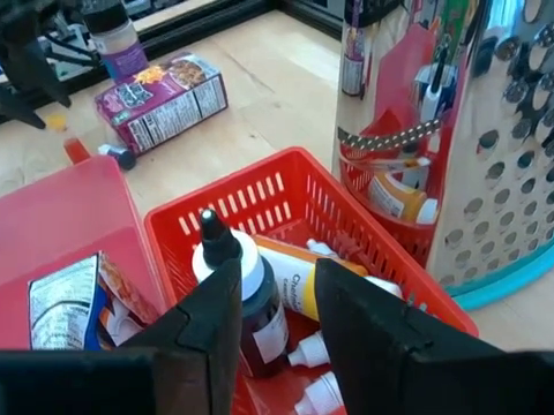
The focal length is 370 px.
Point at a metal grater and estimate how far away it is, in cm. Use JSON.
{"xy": [528, 44], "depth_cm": 11.3}
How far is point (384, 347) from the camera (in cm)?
6.4
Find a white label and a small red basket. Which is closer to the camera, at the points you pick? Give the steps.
White label: at (391, 205), depth ≈ 17.9 cm
Small red basket: at (281, 200), depth ≈ 25.5 cm
Compare the depths: 17.9 < 25.5
Closer to the camera: white label
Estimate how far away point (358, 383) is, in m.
0.08
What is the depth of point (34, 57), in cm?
30.0
